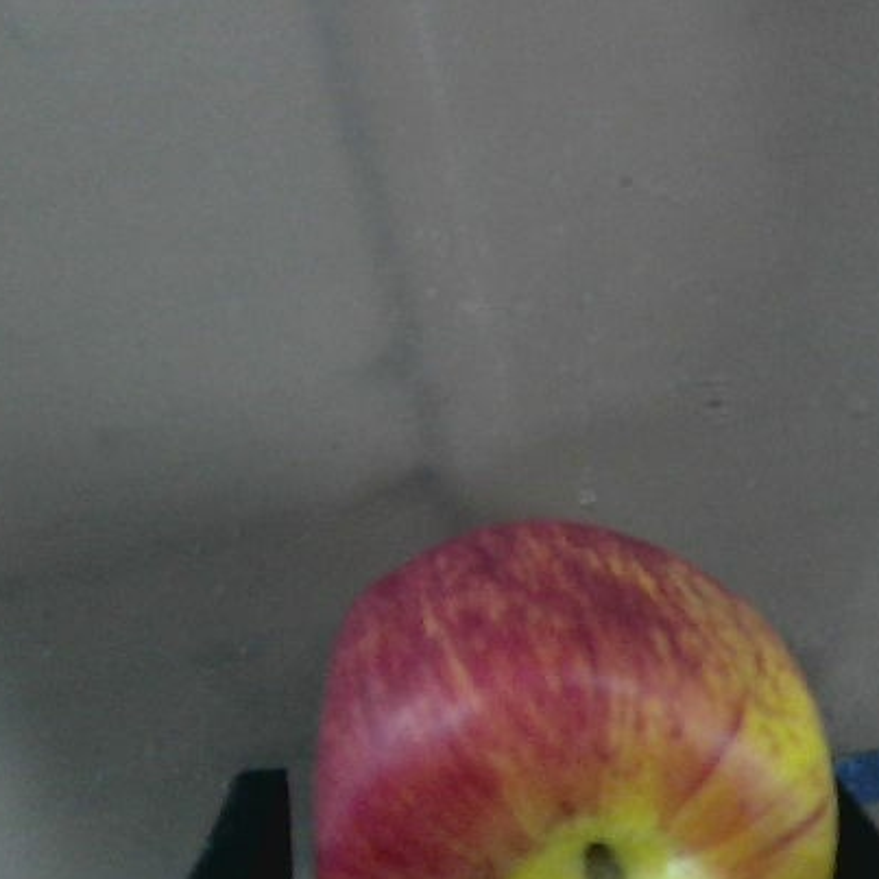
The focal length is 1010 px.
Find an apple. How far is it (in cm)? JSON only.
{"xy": [579, 747], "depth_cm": 10.7}
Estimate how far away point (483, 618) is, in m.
0.116
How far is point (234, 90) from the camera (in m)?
0.153
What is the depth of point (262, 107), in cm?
15.3
